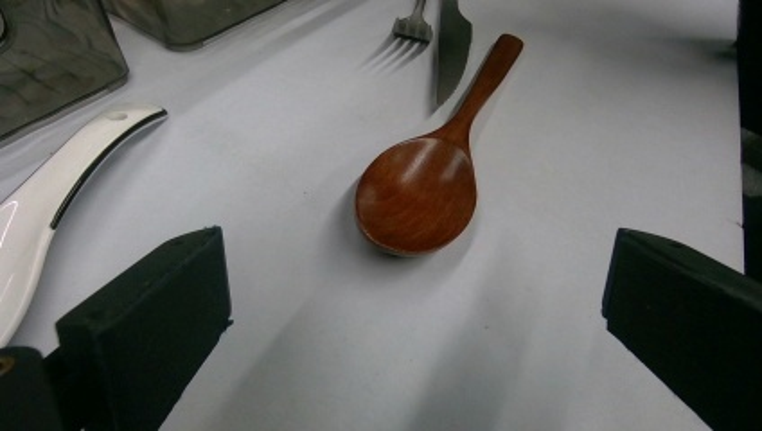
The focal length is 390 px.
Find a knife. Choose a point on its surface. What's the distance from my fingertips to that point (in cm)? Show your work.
Where the fingertips would meet: at (414, 241), depth ≈ 11.4 cm
Knife: at (453, 42), depth ≈ 22.7 cm
Ahead = object depth - fingertip depth = 22.7 - 11.4 = 11.3 cm
Right of the fingertips ≈ 3.3 cm
Down from the fingertips ≈ -10.9 cm
Distance = sqrt(ahead^2 + right^2 + down^2) = sqrt(11.3^2 + 3.3^2 + (-10.9)^2) = 16.0 cm
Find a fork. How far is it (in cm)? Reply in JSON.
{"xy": [410, 27], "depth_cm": 23.0}
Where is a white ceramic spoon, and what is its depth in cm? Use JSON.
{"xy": [33, 209], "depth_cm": 11.5}
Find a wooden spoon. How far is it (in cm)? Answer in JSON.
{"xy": [416, 185], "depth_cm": 13.8}
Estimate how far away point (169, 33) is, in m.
0.183
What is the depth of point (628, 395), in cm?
12.3
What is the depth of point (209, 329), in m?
0.078
